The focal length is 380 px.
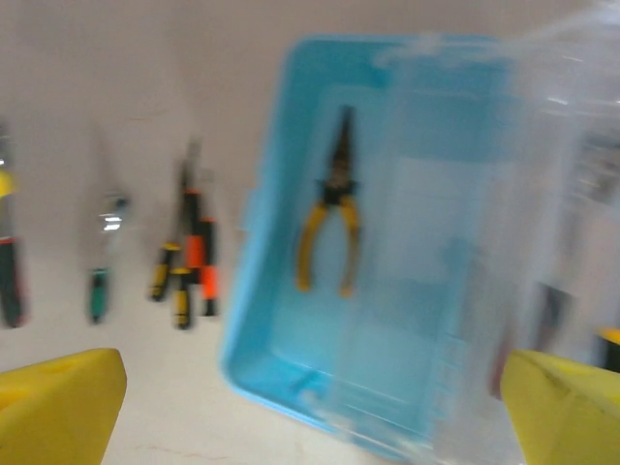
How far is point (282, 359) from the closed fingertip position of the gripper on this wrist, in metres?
0.257

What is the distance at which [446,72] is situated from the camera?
0.794 ft

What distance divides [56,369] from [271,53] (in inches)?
13.86

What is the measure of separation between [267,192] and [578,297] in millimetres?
199

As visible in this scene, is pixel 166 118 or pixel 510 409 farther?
pixel 166 118

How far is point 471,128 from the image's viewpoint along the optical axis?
0.292 meters

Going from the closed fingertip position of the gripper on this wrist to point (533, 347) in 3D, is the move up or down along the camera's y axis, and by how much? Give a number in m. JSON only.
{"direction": "down", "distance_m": 0.025}

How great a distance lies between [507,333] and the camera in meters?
0.205

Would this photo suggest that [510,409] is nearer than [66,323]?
Yes

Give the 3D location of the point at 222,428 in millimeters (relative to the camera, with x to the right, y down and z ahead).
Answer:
(-82, 188, 363)

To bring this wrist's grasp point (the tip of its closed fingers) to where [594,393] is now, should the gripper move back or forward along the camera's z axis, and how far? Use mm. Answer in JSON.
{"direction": "back", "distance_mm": 25}

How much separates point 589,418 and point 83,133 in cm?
53.2

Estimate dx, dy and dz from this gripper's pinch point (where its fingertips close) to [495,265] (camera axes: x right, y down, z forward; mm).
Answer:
(101, -15, 112)

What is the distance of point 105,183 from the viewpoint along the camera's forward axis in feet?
1.445

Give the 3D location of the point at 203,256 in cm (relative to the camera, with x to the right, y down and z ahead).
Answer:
(-10.2, 2.3, 37.1)

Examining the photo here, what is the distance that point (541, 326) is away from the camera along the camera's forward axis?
7.64 inches

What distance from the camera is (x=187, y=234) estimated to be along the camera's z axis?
0.388 m

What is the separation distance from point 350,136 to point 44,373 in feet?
0.942

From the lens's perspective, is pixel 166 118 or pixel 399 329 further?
pixel 166 118

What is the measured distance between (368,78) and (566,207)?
0.172 m

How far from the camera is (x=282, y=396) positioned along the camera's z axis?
0.283 metres

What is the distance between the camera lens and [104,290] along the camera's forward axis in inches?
16.46

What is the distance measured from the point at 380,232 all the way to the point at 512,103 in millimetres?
135

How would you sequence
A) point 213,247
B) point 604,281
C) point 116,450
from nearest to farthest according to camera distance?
point 604,281, point 213,247, point 116,450

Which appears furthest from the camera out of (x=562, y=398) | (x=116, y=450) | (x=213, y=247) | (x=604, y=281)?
(x=116, y=450)

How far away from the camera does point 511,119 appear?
8.56 inches

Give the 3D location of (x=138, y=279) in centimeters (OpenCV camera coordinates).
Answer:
(-18.5, 5.1, 41.3)
